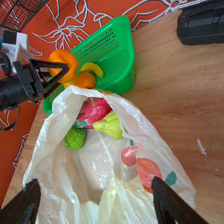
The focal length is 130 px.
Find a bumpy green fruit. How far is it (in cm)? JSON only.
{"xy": [74, 138], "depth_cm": 39.1}
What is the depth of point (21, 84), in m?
0.259
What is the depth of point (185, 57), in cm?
33.6
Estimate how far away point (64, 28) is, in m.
0.594
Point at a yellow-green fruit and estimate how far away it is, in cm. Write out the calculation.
Pixel: (109, 126)
Edges: (102, 118), (118, 139)
Span in pixels = √((118 − 102)² + (139 − 118)²) = 26 px
Actual span ≈ 6.2 cm
Distance from the camera = focal length × actual span / span in pixels = 130 × 6.2 / 26 = 31.0 cm
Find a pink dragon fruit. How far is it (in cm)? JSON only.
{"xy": [94, 110], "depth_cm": 35.1}
